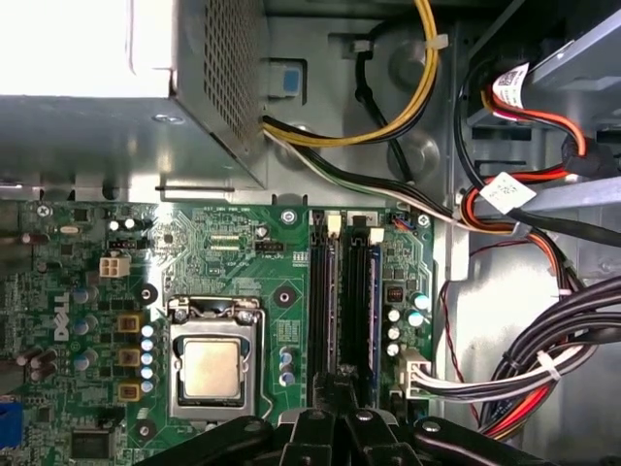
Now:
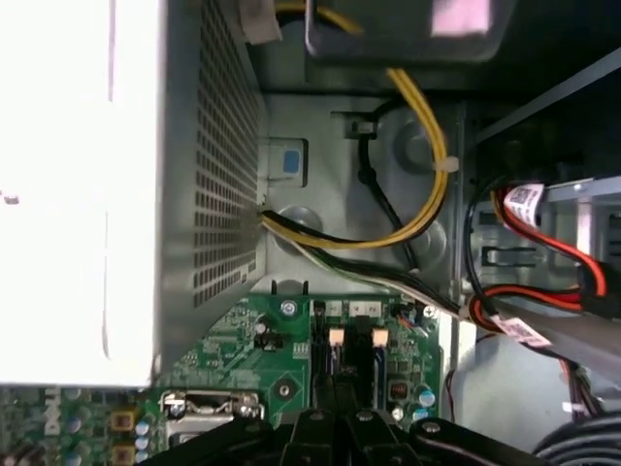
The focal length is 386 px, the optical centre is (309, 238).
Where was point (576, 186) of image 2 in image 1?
[559, 56]
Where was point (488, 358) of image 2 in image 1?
[481, 269]
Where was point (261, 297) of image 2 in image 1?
[262, 208]
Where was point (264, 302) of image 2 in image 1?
[265, 212]
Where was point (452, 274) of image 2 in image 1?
[446, 189]
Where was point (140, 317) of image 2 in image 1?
[160, 34]
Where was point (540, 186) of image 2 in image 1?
[526, 66]
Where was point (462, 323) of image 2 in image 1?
[455, 234]
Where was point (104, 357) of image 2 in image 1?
[129, 72]
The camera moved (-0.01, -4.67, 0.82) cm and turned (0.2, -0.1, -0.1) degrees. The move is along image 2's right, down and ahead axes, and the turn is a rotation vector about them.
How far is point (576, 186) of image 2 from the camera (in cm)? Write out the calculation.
Match in image 1: (559, 56)
Lens distortion: small
Corrected for the turn = (559, 56) rotated by (-0.2, 0.1, 0.1) degrees = (560, 58)
Shift in y = 58 - 186 = -128 px
Pixels from centre = 58 - 238 = -180 px
Depth = (focal length × move down - pixels from centre × move ahead) / shift = (386 × (-4.67) - (-180) × 0.82) / (-128) = (-1802.62 - (-147.6)) / (-128) = -1655.02 / (-128) = 12.9 cm
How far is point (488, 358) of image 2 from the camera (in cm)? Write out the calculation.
Match in image 1: (481, 269)
Lens distortion: small
Corrected for the turn = (481, 269) rotated by (-0.2, 0.1, 0.1) degrees = (482, 271)
Shift in y = 271 - 358 = -87 px
Pixels from centre = 271 - 238 = 33 px
Depth = (focal length × move down - pixels from centre × move ahead) / shift = (386 × (-4.67) - 33 × 0.82) / (-87) = (-1802.62 - 27.06) / (-87) = -1829.68 / (-87) = 21.0 cm
